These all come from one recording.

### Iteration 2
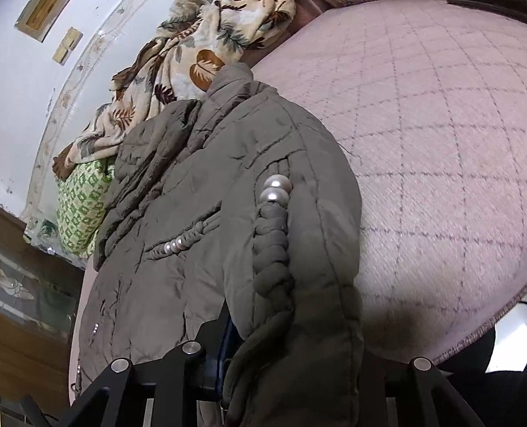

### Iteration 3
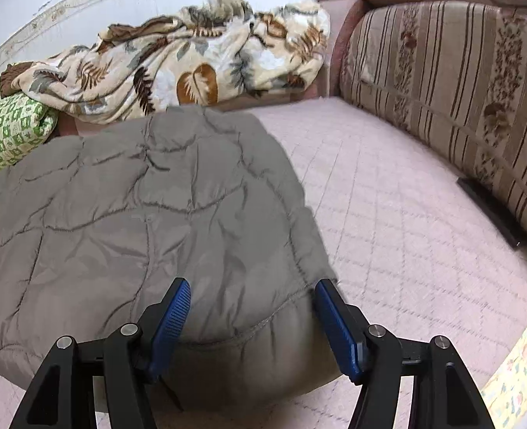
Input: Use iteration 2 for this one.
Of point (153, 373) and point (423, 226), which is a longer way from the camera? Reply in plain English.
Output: Looks like point (423, 226).
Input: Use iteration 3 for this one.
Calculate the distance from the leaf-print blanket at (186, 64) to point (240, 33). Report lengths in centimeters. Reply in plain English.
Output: The distance is about 18 cm.
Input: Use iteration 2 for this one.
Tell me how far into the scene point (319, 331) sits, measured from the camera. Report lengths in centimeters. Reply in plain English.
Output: Approximately 7 cm.
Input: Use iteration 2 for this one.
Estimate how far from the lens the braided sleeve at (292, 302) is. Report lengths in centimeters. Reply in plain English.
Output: Somewhere near 8 cm.
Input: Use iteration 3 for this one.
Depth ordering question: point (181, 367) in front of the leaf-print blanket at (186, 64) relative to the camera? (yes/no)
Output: Yes
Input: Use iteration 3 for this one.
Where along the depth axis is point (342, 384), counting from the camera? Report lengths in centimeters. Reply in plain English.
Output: That's 14 cm.
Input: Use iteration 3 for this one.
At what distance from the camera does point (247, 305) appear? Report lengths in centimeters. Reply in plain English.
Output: Around 11 cm.
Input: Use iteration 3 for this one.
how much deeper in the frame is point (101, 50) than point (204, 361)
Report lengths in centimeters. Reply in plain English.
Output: The gap is 39 cm.
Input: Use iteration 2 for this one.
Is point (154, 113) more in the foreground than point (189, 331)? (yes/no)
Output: No
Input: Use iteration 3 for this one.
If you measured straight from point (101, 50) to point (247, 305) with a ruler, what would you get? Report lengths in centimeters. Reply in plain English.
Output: Looks like 84 cm.
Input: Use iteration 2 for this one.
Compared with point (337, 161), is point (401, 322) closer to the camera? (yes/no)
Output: Yes
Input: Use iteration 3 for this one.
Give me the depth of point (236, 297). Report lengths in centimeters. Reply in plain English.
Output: Somewhere near 11 cm.
